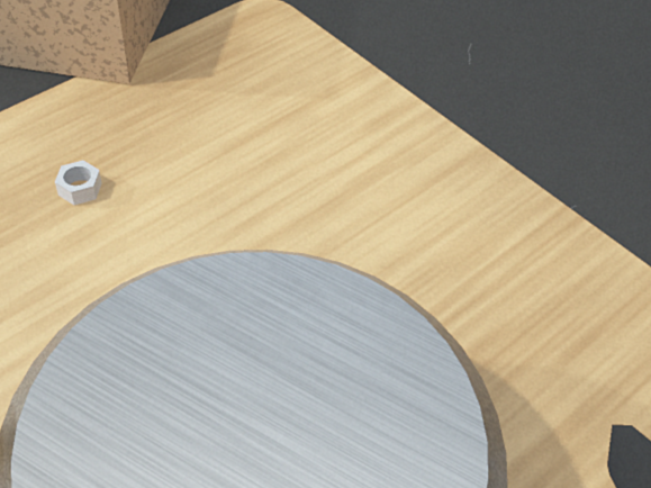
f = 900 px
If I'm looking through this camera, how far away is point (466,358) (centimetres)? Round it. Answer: 16
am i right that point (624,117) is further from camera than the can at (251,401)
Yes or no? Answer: Yes
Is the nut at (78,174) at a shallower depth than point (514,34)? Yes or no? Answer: Yes
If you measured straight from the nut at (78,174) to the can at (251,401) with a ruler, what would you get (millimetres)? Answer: 102
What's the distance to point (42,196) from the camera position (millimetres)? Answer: 225
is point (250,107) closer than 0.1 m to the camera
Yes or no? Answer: No
